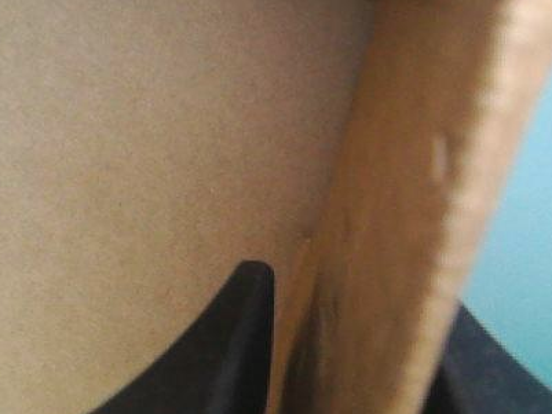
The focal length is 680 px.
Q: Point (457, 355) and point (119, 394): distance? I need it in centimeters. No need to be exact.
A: approximately 4 cm
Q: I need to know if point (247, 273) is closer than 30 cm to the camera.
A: yes
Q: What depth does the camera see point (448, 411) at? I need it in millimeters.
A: approximately 82 mm
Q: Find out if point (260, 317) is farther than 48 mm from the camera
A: yes
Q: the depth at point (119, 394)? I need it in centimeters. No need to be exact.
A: approximately 8 cm
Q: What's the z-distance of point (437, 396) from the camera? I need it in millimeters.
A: approximately 87 mm
